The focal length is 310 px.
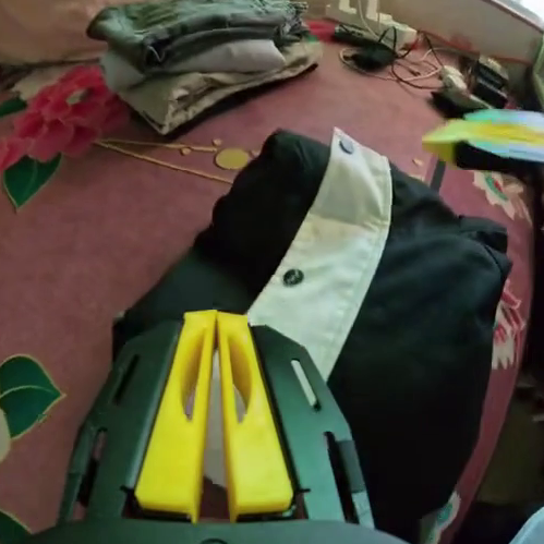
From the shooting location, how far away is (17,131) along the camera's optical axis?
2.354 feet

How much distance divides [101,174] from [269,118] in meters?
0.391

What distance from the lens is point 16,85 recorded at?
0.898 m

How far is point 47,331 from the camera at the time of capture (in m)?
0.404

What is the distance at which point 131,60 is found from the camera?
1.666 ft

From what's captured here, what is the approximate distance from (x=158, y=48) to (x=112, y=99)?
0.363 meters

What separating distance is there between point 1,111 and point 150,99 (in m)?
0.829

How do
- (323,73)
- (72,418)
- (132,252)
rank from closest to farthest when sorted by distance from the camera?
1. (72,418)
2. (132,252)
3. (323,73)

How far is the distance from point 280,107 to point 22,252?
65.5cm

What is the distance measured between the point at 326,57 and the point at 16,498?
1284 millimetres

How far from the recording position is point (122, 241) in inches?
19.45

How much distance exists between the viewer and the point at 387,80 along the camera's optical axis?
2.610 feet

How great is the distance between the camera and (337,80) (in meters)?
0.772

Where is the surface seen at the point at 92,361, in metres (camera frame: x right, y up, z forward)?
(-0.262, -0.127, 0.385)

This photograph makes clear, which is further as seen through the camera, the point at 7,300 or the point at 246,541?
the point at 7,300

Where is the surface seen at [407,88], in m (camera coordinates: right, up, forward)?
(0.402, 0.528, 0.779)

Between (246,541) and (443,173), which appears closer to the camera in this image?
(246,541)

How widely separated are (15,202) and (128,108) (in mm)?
381

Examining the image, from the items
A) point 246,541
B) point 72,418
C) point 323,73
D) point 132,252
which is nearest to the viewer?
point 246,541

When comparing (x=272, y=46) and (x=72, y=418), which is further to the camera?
(x=272, y=46)

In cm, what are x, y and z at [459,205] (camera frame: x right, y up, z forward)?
(38.0, 14.2, 56.7)

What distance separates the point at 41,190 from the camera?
1.876 ft

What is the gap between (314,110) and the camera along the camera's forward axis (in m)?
0.686
